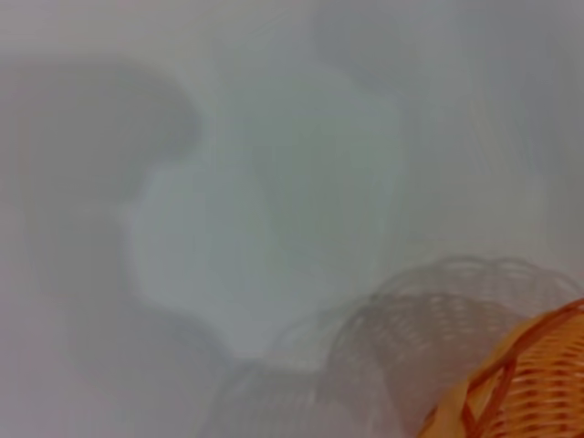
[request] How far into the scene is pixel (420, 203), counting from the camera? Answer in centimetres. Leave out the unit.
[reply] 24.1
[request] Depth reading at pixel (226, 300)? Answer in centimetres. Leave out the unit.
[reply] 20.6
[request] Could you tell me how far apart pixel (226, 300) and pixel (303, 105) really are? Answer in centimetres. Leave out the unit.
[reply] 8.4
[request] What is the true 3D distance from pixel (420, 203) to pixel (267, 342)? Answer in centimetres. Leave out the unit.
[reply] 9.0
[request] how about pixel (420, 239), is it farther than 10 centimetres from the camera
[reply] Yep.
